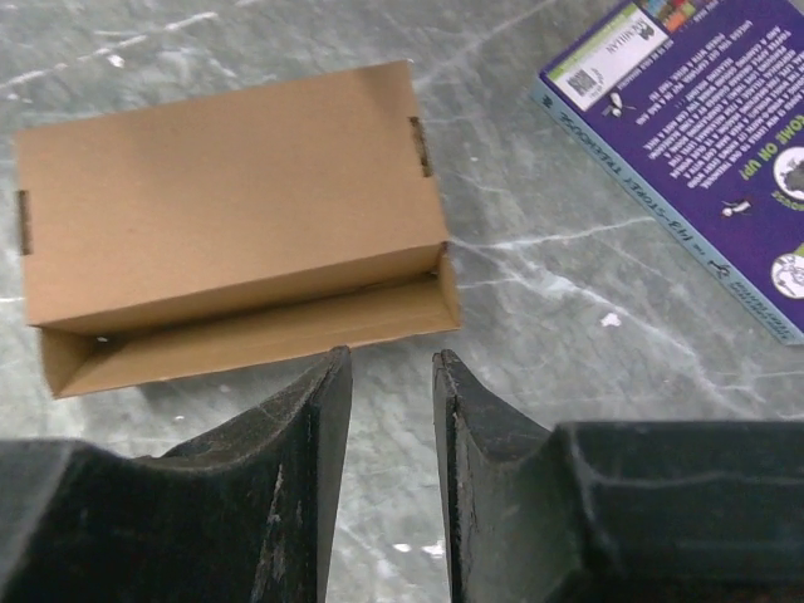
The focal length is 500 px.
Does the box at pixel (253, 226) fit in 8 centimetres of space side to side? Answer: No
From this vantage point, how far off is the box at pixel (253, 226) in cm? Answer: About 21.3 centimetres from the camera.
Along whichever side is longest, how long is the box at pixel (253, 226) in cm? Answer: It measures roughly 17.9 centimetres.
